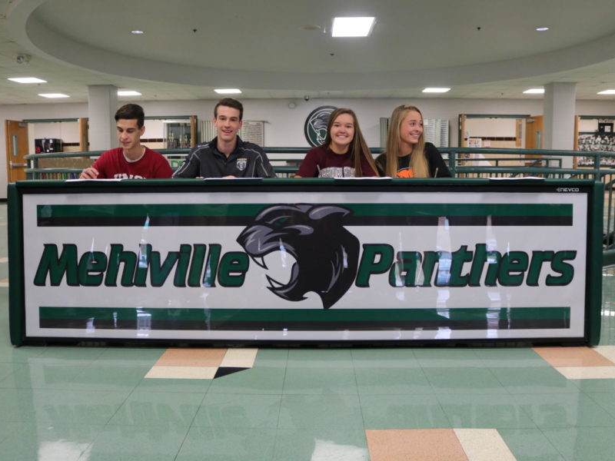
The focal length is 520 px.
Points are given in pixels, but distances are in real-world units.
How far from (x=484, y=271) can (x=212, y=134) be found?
14.5 m

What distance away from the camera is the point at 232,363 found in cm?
262

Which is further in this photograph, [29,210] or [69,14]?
[69,14]

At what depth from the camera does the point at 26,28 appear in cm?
789

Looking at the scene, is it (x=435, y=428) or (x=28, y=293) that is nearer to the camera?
(x=435, y=428)

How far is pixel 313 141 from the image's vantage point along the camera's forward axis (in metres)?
16.0

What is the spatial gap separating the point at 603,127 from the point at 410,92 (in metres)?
7.75

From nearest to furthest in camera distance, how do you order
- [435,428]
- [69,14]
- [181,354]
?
[435,428], [181,354], [69,14]

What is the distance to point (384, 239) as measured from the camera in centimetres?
280

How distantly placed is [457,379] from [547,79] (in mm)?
12110

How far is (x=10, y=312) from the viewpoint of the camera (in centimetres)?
288

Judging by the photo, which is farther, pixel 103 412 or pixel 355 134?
pixel 355 134

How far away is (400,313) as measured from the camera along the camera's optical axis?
281 centimetres

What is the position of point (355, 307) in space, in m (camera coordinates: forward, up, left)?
(2.80, -0.41, -0.26)

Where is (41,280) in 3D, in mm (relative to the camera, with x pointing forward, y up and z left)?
(2866, -277, 1462)

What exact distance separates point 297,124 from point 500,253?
1407cm

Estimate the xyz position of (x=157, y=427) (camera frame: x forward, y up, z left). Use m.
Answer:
(1.96, -0.74, 0.56)

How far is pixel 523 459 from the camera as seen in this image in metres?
1.74

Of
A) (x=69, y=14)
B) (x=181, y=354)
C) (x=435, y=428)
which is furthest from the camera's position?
(x=69, y=14)

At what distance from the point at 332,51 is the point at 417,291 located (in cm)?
909

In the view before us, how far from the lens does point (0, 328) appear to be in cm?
328

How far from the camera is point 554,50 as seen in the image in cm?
1136

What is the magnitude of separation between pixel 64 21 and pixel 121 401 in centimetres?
836
